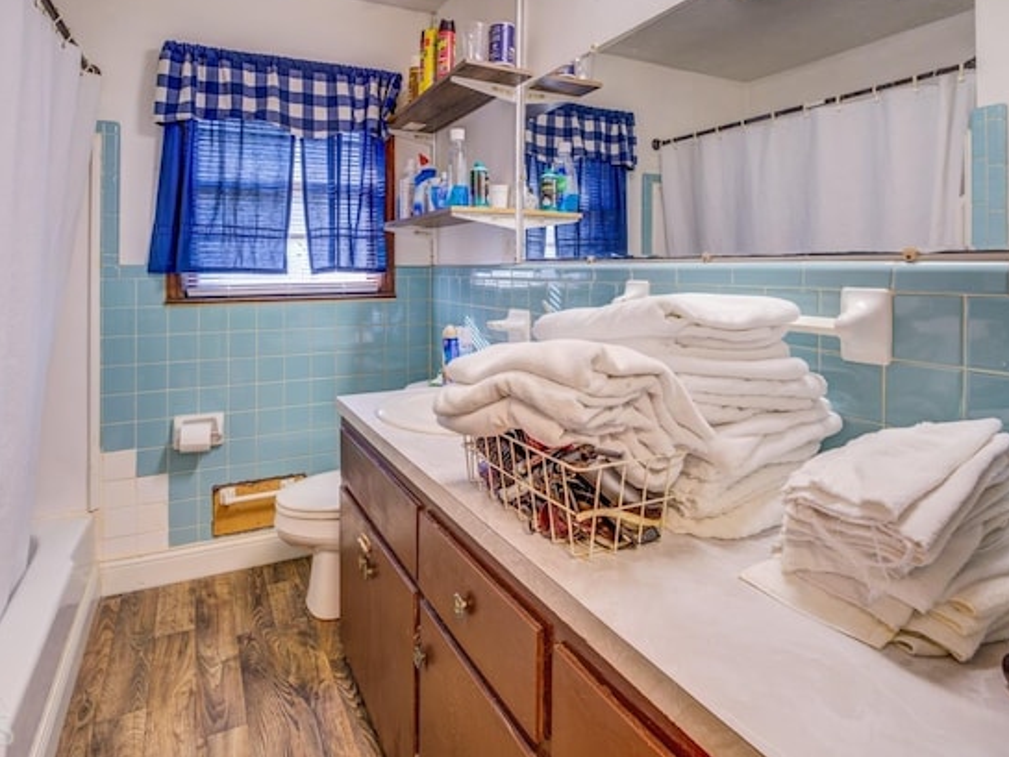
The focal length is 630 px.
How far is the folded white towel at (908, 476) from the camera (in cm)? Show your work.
Edges: (816, 503), (1001, 422)
Real size ≈ 20.3 cm
Size in the image = √((1001 − 816)² + (503 − 422)²) = 202 px
Distance from the camera = focal length × real size ÷ size in the image = 630 × 20.3 ÷ 202 = 63.3 cm
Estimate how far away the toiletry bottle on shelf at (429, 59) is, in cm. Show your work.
Edges: (430, 26), (426, 90)
Real size ≈ 22.4 cm
Size in the image = √((430 − 426)² + (90 − 26)²) = 64 px
Distance from the camera = focal length × real size ÷ size in the image = 630 × 22.4 ÷ 64 = 220.5 cm
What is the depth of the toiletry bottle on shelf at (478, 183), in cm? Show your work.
Edges: (480, 160), (480, 206)
Real size ≈ 14.4 cm
Size in the image = 206 − 160 = 46 px
Distance from the camera = focal length × real size ÷ size in the image = 630 × 14.4 ÷ 46 = 197.2 cm
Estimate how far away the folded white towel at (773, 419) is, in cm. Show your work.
Edges: (720, 434), (832, 407)
Real size ≈ 16.7 cm
Size in the image = √((832 − 720)² + (434 − 407)²) = 115 px
Distance from the camera = focal length × real size ÷ size in the image = 630 × 16.7 ÷ 115 = 91.5 cm
